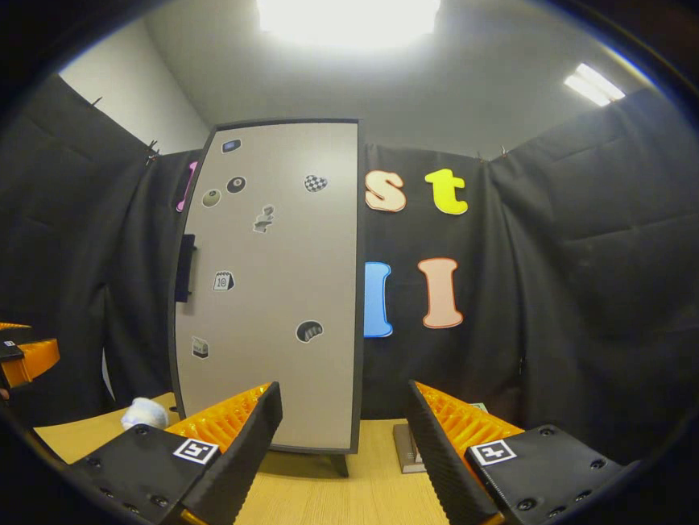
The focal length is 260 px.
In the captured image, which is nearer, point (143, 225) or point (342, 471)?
point (342, 471)

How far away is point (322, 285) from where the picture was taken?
438 millimetres

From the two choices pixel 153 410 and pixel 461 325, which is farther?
pixel 461 325

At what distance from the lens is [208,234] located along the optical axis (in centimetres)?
44.8

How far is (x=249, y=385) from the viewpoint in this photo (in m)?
0.388

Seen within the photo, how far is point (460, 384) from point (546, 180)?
1.018 meters

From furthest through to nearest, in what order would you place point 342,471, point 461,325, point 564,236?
1. point 461,325
2. point 564,236
3. point 342,471

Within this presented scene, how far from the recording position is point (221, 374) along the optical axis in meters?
0.390

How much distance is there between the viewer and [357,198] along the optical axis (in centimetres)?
47.7

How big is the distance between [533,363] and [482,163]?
1.058 m

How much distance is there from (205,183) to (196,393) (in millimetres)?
496

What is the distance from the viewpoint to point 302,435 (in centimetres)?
36.7

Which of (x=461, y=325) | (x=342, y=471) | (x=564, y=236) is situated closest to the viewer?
(x=342, y=471)

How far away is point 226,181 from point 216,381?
45.6 centimetres

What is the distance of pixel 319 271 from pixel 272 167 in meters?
0.271

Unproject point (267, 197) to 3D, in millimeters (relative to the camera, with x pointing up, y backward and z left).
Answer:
(145, -471, 158)

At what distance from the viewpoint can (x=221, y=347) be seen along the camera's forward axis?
0.403 metres

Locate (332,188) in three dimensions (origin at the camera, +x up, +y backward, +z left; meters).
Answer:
(0.164, -0.481, 0.033)

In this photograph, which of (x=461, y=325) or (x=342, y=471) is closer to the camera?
(x=342, y=471)

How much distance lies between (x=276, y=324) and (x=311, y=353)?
0.271 ft

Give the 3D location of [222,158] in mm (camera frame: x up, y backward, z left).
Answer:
(272, -489, 284)

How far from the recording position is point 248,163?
19.22 inches

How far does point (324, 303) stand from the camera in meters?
0.431
